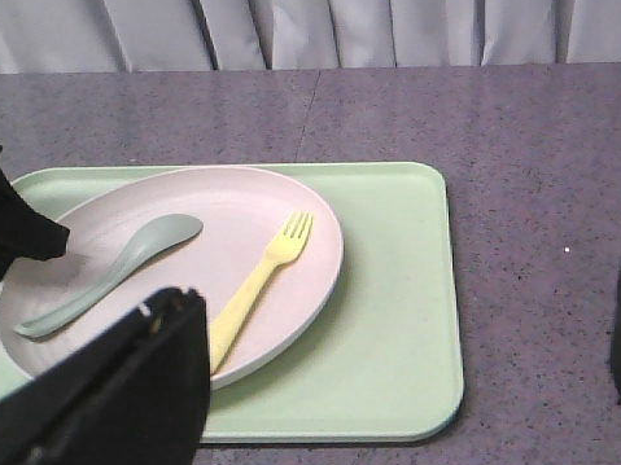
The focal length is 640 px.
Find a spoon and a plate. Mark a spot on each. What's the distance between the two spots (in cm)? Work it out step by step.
Spoon: pixel (170, 229), depth ≈ 48.7 cm
Plate: pixel (243, 204), depth ≈ 51.9 cm
Offset across the image ≈ 5.0 cm
Depth offset = 51.9 − 48.7 = 3.2 cm
Distance = √(offset across the image² + depth offset²) = √(5.0² + 3.2²) = 5.9 cm
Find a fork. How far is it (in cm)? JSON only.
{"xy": [285, 246], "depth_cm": 47.6}
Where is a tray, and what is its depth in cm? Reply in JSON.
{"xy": [372, 374], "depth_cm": 38.8}
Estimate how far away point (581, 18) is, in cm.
73.2
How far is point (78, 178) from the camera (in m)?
0.576
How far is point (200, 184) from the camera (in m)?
0.526
